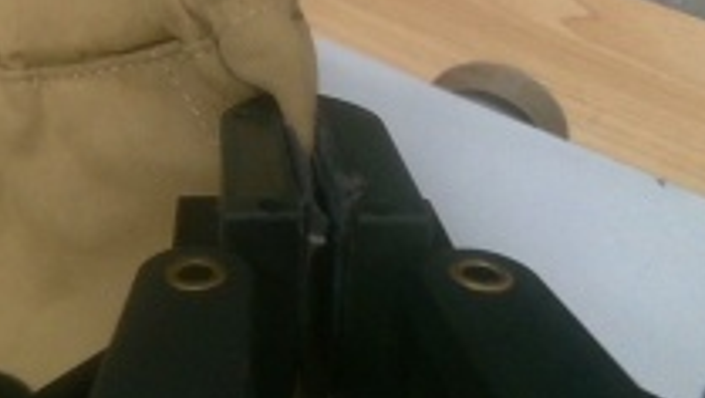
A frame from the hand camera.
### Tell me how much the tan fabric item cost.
Can't tell from the photo.

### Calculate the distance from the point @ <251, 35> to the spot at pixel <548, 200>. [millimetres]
It's about 128 mm.

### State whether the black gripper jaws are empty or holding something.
The jaws are holding a pinched fold of tan fabric.

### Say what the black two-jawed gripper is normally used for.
It is used for grasping and holding objects.

